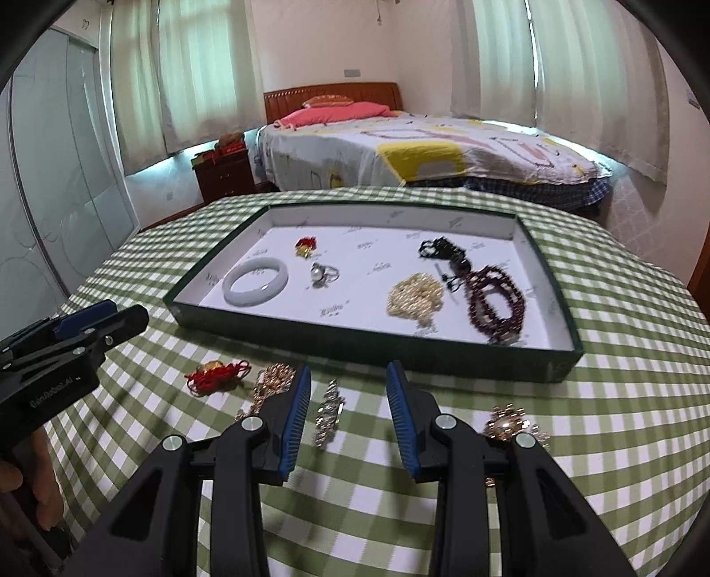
### What's the z-distance of the tray seen at <377, 346> from the camera in cm? Answer in JSON.
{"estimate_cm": 15.5}

### Let me know how far beyond the spot at pixel <138, 439> the spot at pixel <283, 129> sits along the viewing direction. I need it in cm. Answer in JSON.
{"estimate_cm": 148.3}

### Let me know the depth of the spot at pixel <178, 125>. I need it in cm. Answer in JSON.
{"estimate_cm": 150.4}

